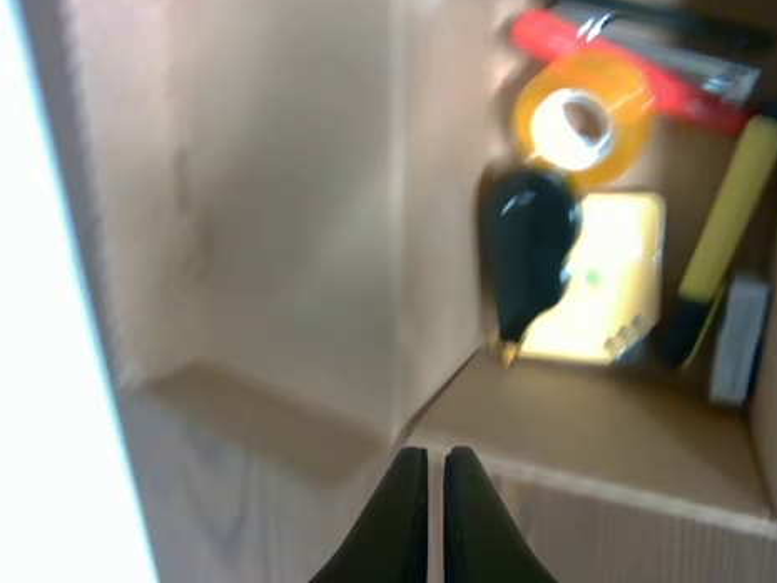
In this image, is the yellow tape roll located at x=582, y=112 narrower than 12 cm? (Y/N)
Y

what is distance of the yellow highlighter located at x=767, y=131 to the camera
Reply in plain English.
Looks like 21.0 cm.

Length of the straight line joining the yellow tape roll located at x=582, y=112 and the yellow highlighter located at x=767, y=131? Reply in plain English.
Approximately 7.2 cm.

